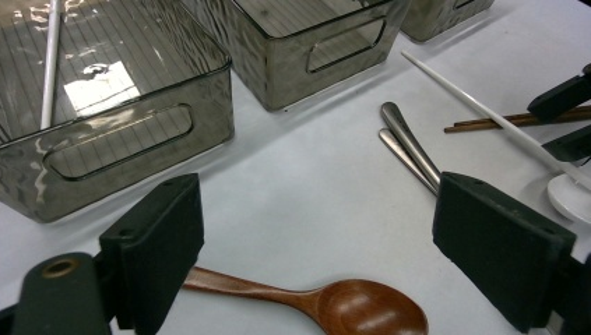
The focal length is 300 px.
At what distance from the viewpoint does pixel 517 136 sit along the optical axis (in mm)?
282

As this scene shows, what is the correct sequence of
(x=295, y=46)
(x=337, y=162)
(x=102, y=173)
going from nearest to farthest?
1. (x=102, y=173)
2. (x=295, y=46)
3. (x=337, y=162)

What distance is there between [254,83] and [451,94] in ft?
0.650

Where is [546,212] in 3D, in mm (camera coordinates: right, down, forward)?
(203, 37, 243)

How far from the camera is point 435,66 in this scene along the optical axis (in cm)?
32.4

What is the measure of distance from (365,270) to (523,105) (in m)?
0.247

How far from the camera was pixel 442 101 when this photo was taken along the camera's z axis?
0.298 m

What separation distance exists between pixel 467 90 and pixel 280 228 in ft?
0.799

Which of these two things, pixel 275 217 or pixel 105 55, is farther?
pixel 105 55

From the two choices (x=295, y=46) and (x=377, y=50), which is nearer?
(x=295, y=46)

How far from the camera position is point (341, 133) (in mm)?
265

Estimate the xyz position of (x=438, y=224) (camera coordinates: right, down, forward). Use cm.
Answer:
(4.5, 1.8, 9.5)

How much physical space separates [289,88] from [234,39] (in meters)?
0.062

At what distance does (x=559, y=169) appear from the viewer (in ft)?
0.878

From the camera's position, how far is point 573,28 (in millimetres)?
387

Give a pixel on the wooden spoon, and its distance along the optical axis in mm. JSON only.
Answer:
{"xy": [334, 309], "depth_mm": 184}

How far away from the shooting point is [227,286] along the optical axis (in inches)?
7.40

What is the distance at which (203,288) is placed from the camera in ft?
0.615
